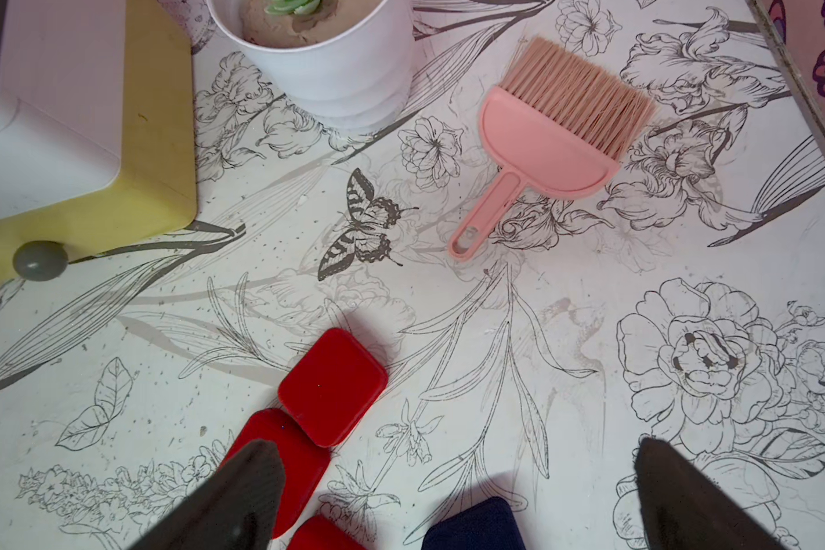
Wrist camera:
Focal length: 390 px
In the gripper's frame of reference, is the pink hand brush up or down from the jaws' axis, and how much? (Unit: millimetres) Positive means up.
+28
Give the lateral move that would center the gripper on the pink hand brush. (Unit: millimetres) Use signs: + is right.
+82
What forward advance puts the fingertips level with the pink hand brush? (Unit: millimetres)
264
